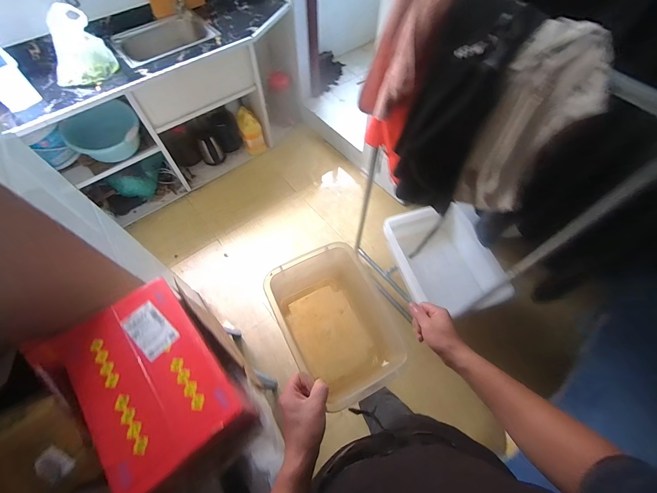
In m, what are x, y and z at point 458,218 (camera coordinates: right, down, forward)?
(0.559, -0.119, 1.260)

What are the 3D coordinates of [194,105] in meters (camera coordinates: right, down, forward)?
(-0.671, -0.701, 1.466)

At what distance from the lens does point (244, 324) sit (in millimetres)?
1384

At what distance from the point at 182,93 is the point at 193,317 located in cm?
118.9

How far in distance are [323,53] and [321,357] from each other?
7.053ft

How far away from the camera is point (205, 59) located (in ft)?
4.429

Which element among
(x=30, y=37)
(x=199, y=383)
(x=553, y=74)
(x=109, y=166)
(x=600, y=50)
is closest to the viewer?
(x=600, y=50)

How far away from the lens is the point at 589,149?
2.091 ft

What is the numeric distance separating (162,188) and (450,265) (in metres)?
1.552

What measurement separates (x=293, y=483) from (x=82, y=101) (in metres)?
1.386

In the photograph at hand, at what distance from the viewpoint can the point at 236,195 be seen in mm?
1781

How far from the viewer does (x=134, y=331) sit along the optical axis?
0.630m

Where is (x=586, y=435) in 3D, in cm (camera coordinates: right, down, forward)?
(31.6, 23.1, 36.0)

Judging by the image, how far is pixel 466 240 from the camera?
1256 mm

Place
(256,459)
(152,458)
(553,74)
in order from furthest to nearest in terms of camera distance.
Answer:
(256,459)
(152,458)
(553,74)

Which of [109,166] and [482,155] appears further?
[109,166]

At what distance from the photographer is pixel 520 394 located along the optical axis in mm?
413

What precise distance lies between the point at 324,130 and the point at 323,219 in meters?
0.607

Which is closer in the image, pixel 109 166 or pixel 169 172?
pixel 109 166

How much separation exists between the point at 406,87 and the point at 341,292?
0.457m

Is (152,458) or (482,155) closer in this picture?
(152,458)

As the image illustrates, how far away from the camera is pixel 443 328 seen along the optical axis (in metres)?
0.494

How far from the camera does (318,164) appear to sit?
1.867 meters
